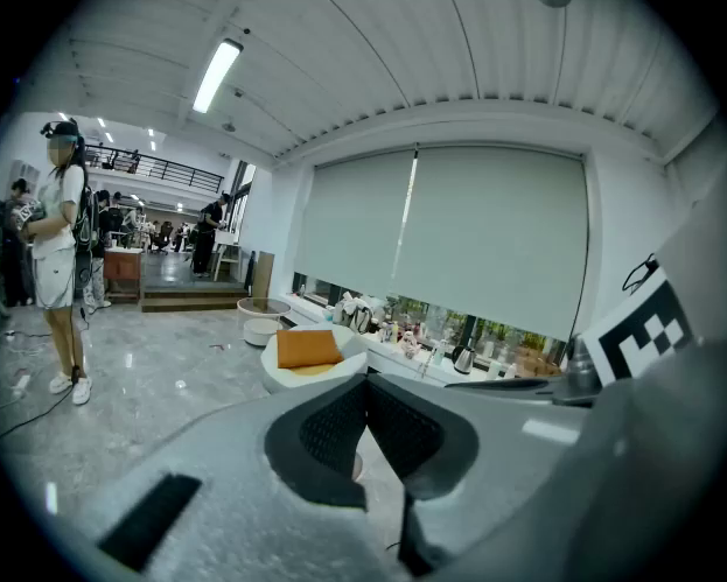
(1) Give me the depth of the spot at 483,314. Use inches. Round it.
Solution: Close to 53 in.
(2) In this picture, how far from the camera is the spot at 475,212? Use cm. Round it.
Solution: Close to 137 cm.
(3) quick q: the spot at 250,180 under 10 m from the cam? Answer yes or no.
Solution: yes
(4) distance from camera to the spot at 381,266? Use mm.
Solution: Close to 1905 mm.
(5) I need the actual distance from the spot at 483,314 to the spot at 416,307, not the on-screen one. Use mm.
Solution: That's roughly 820 mm.
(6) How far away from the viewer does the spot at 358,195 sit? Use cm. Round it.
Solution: I'd say 208 cm.
